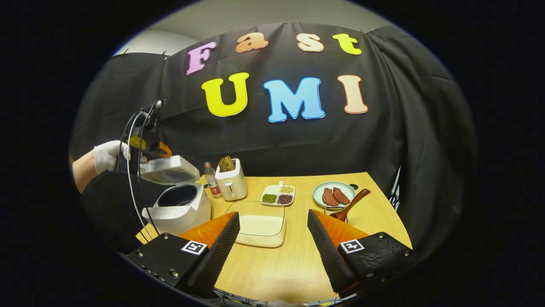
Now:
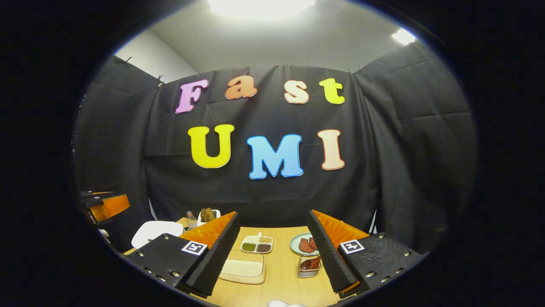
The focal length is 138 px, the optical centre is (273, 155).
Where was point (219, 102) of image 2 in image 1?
[230, 56]
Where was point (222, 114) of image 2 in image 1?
[234, 65]
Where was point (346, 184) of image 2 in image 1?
[371, 131]
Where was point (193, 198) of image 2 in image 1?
[211, 150]
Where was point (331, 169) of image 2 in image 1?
[354, 113]
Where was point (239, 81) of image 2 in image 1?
[248, 37]
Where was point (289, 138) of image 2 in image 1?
[308, 81]
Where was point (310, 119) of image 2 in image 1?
[328, 66]
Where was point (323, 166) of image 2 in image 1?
[346, 109]
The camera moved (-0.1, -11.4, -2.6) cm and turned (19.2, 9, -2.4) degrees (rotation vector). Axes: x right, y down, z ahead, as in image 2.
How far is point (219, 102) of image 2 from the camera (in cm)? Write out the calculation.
Same point in image 1: (230, 56)
Lens distortion: too large to triangulate
Estimated depth ≈ 89.5 cm
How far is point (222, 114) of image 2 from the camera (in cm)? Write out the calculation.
Same point in image 1: (234, 65)
Lens distortion: too large to triangulate
Estimated depth ≈ 88.2 cm
